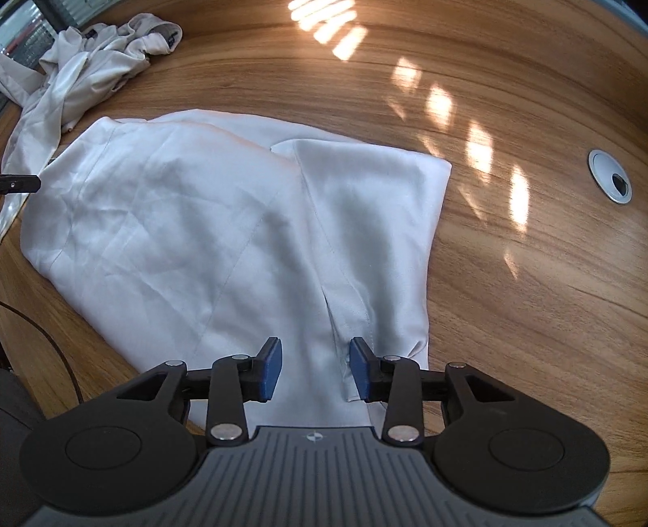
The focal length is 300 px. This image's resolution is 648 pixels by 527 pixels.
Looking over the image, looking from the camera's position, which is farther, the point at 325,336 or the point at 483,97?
the point at 483,97

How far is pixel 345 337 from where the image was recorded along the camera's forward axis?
6.35 inches

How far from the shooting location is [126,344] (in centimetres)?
18.5

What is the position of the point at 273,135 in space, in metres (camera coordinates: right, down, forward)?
(-0.034, -0.114, 0.234)

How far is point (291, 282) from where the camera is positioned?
0.568 feet

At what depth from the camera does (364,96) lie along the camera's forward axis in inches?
9.45

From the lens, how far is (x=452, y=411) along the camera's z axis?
0.223 ft

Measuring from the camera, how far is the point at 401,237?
0.169 m

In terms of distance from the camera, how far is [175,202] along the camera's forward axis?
0.196 metres

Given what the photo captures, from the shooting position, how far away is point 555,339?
0.478 feet

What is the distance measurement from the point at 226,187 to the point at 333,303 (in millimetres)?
103

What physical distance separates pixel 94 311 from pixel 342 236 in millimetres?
203

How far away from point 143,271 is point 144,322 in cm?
3.6

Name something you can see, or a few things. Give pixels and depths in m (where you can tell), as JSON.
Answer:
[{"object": "round cable grommet", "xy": [611, 182]}, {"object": "folded sleeve", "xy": [376, 226], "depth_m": 0.177}]

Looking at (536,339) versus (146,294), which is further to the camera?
(146,294)

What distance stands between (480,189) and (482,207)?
0.050 ft

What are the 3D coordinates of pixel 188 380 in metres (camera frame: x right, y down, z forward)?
(-0.037, 0.032, 0.080)

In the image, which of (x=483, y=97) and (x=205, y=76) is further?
(x=205, y=76)
